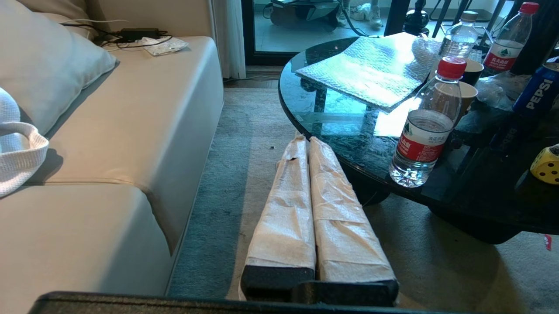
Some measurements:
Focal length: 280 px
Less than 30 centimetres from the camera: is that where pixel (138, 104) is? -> no
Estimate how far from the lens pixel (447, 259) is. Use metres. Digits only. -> 0.862
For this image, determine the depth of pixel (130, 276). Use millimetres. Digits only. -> 450
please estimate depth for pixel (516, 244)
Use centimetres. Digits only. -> 90.8
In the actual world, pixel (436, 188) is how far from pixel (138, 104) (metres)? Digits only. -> 0.674
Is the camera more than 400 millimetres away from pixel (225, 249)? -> yes
